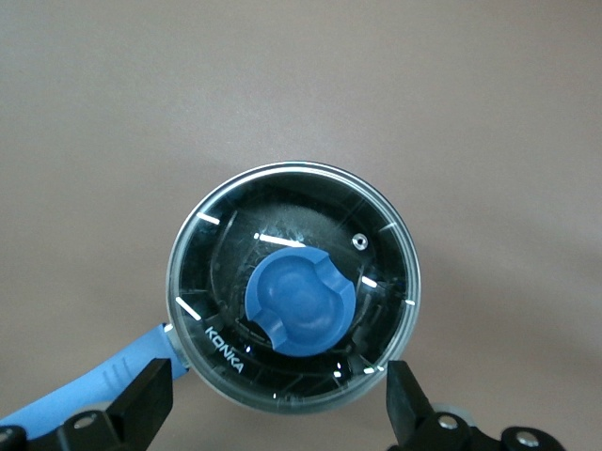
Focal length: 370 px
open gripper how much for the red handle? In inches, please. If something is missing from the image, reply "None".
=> None
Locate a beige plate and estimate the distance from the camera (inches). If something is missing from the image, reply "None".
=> None
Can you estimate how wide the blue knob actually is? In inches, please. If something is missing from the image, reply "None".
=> 2.1 inches
